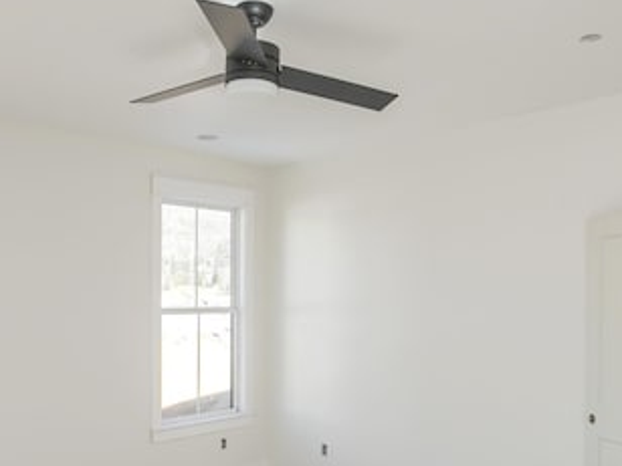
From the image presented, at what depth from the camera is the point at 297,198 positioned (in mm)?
5674

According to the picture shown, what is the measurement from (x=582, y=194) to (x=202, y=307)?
9.94ft

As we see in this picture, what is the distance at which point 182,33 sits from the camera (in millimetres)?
2894

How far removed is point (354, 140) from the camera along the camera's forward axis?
4.83 m

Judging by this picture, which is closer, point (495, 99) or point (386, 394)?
point (495, 99)

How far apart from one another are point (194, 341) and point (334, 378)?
1188mm

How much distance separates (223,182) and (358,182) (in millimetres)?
1156

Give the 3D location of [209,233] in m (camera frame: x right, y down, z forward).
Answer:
(-0.87, 0.01, 5.54)

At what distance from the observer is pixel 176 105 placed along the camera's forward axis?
399 centimetres

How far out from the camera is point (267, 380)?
5.74 m

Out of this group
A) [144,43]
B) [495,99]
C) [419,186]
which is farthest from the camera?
[419,186]

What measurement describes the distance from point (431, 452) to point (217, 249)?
95.7 inches

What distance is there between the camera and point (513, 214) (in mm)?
4226

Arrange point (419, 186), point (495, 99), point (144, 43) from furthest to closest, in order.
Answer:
point (419, 186) > point (495, 99) > point (144, 43)

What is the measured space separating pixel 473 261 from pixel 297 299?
68.1 inches

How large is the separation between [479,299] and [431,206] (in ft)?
2.50

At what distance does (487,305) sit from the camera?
4291mm

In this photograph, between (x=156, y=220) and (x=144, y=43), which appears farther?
(x=156, y=220)

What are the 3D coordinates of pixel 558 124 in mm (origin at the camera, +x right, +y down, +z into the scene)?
(1486, -645, 4053)

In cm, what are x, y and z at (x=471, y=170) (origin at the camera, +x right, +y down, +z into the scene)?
(107, -41, 446)

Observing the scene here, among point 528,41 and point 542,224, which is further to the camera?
point 542,224

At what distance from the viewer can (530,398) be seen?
13.2 ft

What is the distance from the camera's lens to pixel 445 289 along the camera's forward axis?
4541 mm
